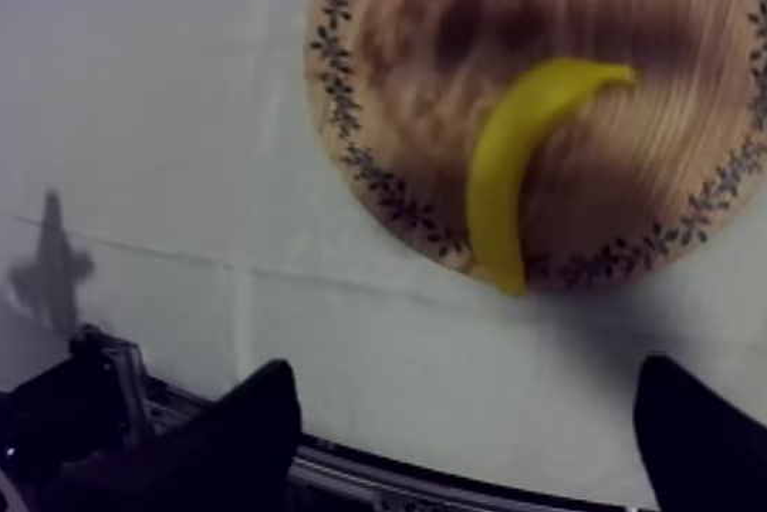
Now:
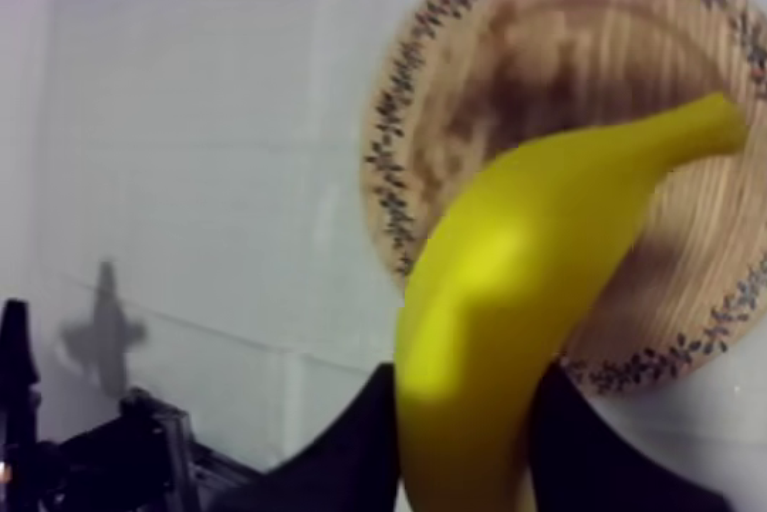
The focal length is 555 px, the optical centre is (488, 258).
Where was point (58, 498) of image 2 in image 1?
[9, 451]
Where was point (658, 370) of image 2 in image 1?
[631, 262]
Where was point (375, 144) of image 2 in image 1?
[322, 29]
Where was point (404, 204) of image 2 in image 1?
[350, 89]
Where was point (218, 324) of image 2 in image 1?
[163, 244]
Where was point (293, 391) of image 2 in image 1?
[243, 309]
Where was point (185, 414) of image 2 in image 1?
[135, 346]
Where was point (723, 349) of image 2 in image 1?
[703, 239]
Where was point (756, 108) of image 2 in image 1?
out of view
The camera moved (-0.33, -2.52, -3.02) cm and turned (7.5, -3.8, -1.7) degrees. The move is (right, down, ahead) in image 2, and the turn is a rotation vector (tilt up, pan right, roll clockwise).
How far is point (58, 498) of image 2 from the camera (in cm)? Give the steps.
Same point in image 1: (9, 451)
Lens distortion: too large to triangulate
Depth ~ 35.6 cm
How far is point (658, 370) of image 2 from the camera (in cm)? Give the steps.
Same point in image 1: (631, 262)
Lens distortion: too large to triangulate
Depth ~ 34.3 cm
